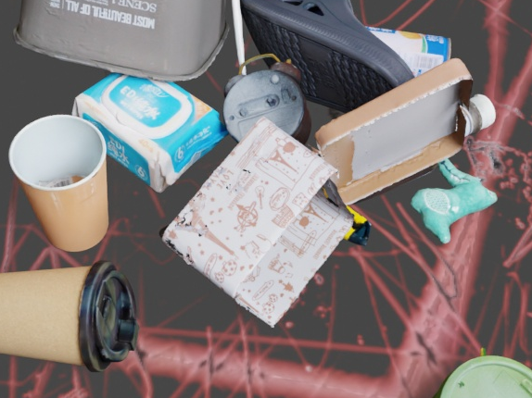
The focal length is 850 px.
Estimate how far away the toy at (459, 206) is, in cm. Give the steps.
Edge pixels: (477, 177), (427, 229)
Physical size ~ 7.3 cm
Size in the image = sqrt((477 - 427)**2 + (229 - 177)**2) = 72 px
Distance from the camera = focal length * physical size / size in the image = 850 * 7.3 / 72 = 86.2 cm
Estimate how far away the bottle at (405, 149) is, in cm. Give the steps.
Edge pixels: (334, 181), (492, 102)
Physical size ~ 18.3 cm
Size in the image = sqrt((492 - 334)**2 + (181 - 102)**2) = 177 px
Distance from the camera = focal length * physical size / size in the image = 850 * 18.3 / 177 = 87.9 cm
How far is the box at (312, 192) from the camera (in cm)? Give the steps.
Edge pixels: (218, 288), (460, 60)
Physical size ~ 28.3 cm
Size in the image = sqrt((460 - 218)**2 + (288 - 60)**2) = 332 px
Distance from the camera = focal length * physical size / size in the image = 850 * 28.3 / 332 = 72.5 cm
